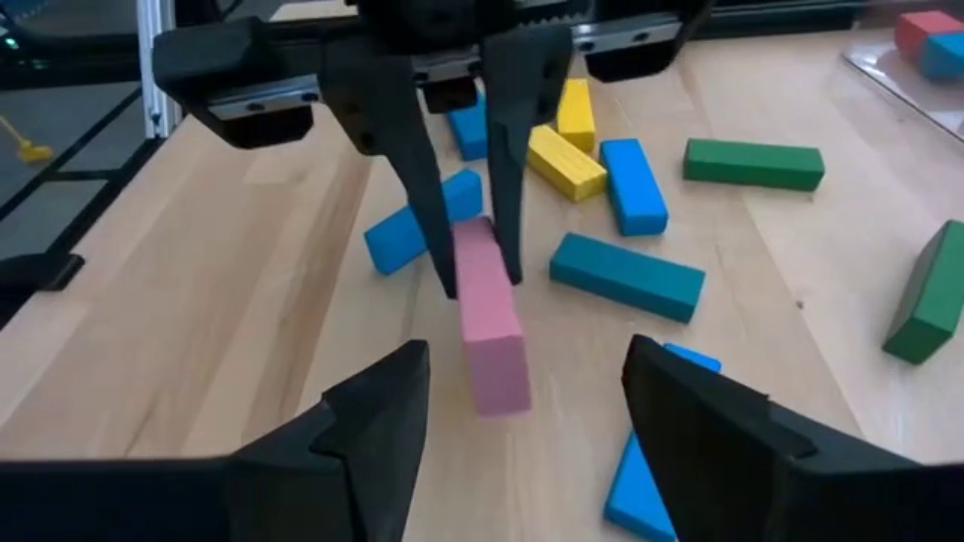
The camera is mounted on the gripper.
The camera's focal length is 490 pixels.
Operator: From the camera's view, does putting your hand on the left side of the blue block at (634,194) and pushing move the blue block at (634,194) toward the pink block at (487,303)?
Robot: No
Operator: Turn the image a quarter turn counterclockwise. Which of the green block at (774,166) or the pink block at (487,303) would then be further left?
Robot: The green block
Operator: If this photo were rotated 90 degrees clockwise, would the green block at (774,166) end up nearer the bottom or top?
Robot: Bottom
Operator: In a frame centered on the pink block at (487,303) with image x pointing right, is the x coordinate of the blue block at (634,194) negative or positive?
Robot: Positive
